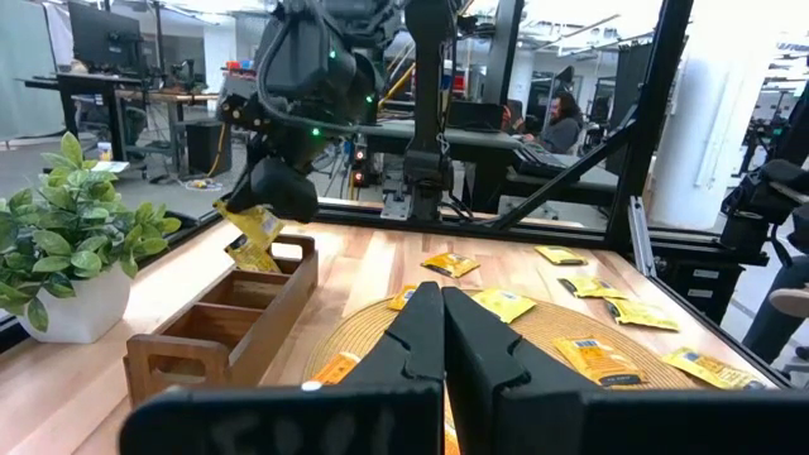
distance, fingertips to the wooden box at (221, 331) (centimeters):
34.5
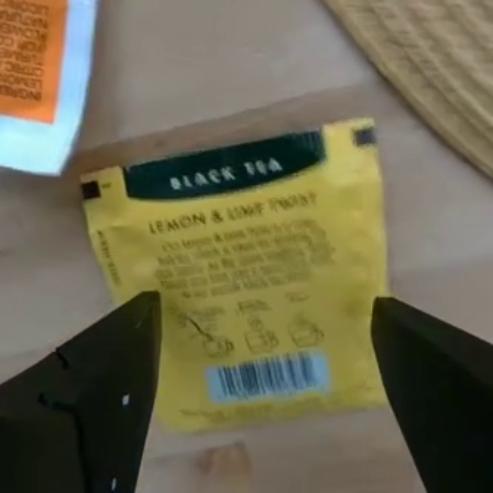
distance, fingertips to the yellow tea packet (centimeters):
1.3
